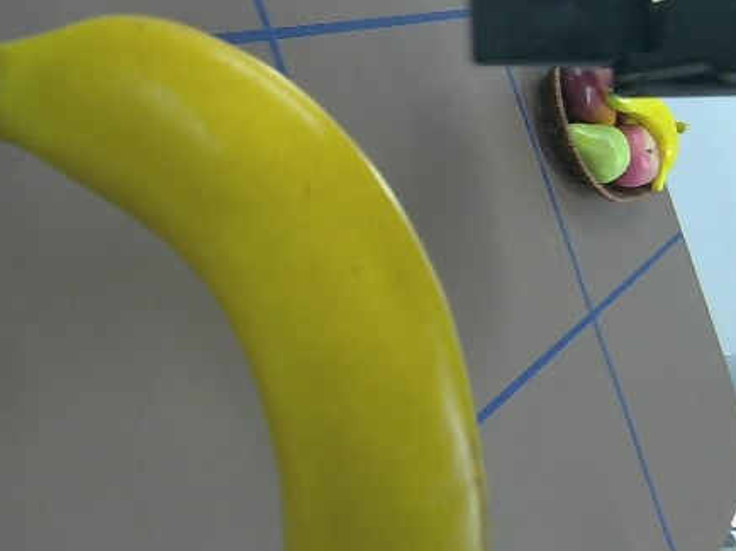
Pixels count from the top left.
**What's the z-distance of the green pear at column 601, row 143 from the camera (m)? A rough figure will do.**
0.98 meters.

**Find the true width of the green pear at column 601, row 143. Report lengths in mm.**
61 millimeters.

